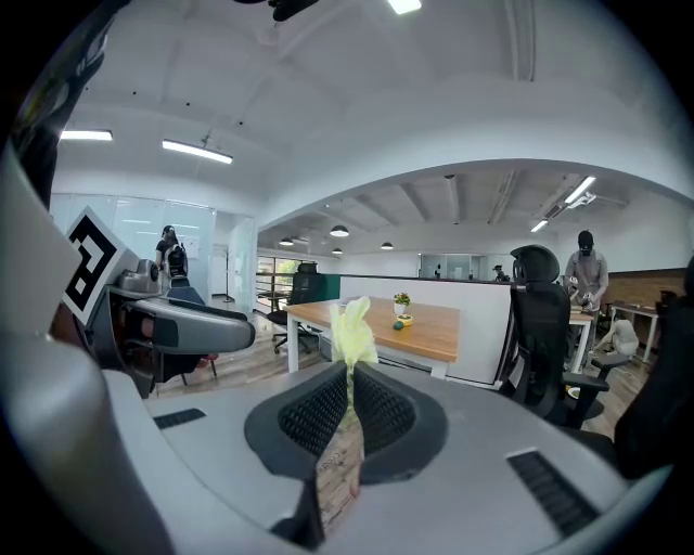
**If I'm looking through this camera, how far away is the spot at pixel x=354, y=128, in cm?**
209.7 cm

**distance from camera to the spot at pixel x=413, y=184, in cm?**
388.3 cm

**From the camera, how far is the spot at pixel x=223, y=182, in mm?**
2851 mm

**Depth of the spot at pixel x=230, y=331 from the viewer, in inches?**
4.2 in

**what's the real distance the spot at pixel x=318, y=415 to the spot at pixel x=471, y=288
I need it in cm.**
157.3 cm

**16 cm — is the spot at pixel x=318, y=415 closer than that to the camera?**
yes

